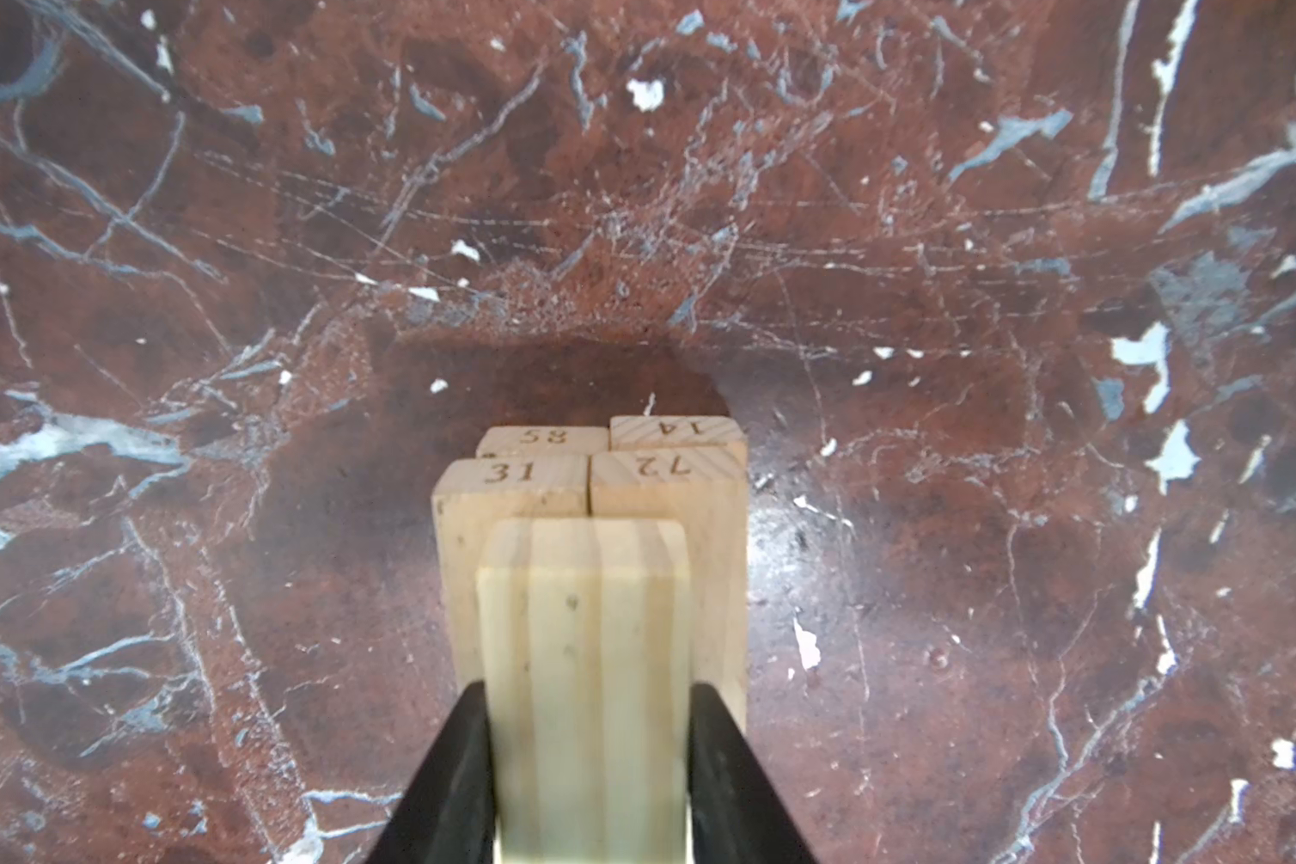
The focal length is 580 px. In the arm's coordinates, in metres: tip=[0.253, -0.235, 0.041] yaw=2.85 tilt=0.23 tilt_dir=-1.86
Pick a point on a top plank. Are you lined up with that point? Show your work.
Top plank: at (587, 609)
Going straight down, the gripper lands at: (593, 725)
Gap right in the image: about 0.000 m
Gap up in the image: about 0.026 m
Image right, in the arm's axes = (cos(yaw), sin(yaw)) = (cos(2.85), sin(2.85)) = (-0.958, 0.287)
Image up, in the arm's axes = (-sin(yaw), cos(yaw)) = (-0.287, -0.958)
Move = gap right * image right + gap up * image up = 0.000 * (-0.958, 0.287) + 0.026 * (-0.287, -0.958) = (-0.007, -0.025) m
Target = tip + move = (0.253, -0.235) + (-0.007, -0.025) = (0.246, -0.260) m
Distance to move = sqrt((-0.007)^2 + (-0.025)^2) = 0.026 m
Lined up (within 0.02 m)? 0.026 >= 0.02, so no
